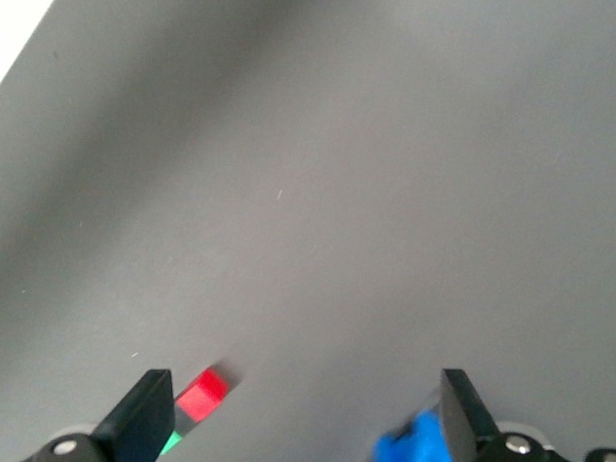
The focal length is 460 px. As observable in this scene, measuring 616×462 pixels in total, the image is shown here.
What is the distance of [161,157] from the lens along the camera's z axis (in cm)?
49.7

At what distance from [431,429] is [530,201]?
261 mm

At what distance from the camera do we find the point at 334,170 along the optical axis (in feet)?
1.59

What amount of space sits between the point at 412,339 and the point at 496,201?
179mm

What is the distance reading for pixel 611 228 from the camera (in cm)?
47.1

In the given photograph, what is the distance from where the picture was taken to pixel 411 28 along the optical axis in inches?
17.77

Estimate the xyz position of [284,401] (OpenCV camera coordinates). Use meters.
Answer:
(-0.027, 0.202, 0.546)

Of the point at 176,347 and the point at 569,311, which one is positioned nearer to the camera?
the point at 569,311

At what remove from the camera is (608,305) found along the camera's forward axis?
0.49 metres

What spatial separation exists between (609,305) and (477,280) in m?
0.15

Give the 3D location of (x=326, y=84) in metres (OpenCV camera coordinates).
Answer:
(0.019, -0.151, 0.467)

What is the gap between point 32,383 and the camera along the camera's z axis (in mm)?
568

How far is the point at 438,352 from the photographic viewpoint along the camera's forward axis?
0.52 m

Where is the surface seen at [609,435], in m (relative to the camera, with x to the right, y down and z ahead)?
(0.353, 0.239, 0.517)

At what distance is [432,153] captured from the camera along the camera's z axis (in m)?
0.47

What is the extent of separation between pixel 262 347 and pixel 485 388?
262 millimetres

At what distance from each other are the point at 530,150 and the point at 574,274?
14.6 cm

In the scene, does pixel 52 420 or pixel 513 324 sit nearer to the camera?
pixel 513 324

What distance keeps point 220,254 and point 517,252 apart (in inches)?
12.83

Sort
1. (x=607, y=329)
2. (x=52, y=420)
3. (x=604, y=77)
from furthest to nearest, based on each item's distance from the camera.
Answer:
(x=52, y=420) > (x=607, y=329) > (x=604, y=77)

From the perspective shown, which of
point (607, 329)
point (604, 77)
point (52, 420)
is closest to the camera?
point (604, 77)

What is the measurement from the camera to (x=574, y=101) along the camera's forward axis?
452 mm

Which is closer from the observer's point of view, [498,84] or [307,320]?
[498,84]
